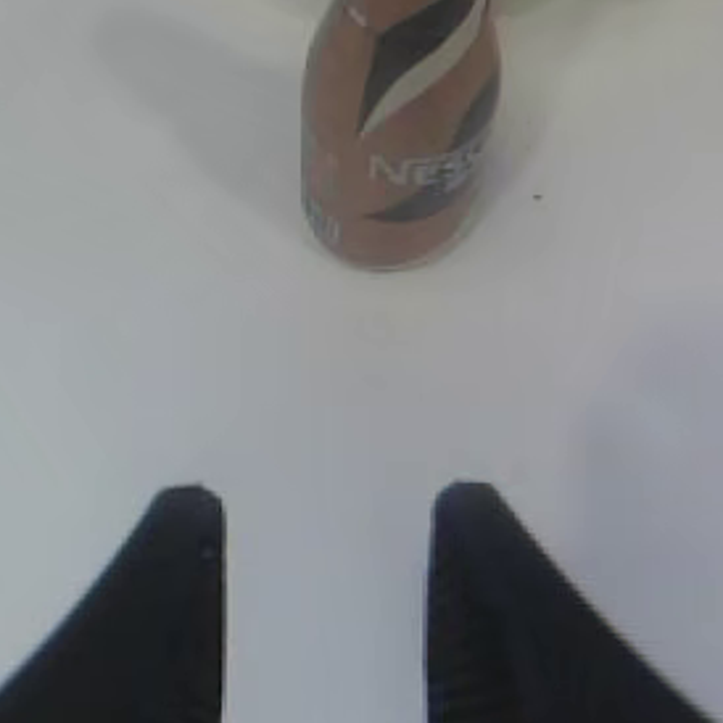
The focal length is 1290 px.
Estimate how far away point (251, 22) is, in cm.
48.3
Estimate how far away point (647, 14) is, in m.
0.489
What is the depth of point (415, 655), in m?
0.361
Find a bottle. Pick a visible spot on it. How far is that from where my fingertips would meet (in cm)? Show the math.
Where the fingertips would meet: pixel (326, 579), depth ≈ 12.0 cm
Bottle: pixel (402, 62), depth ≈ 34.3 cm
Forward = object depth − fingertip depth = 34.3 − 12.0 = 22.3 cm
Right of the fingertips ≈ 2.4 cm
Down from the fingertips ≈ -7.8 cm
Straight-line distance = √(forward² + right² + down²) = √(22.3² + 2.4² + (-7.8)²) = 23.7 cm
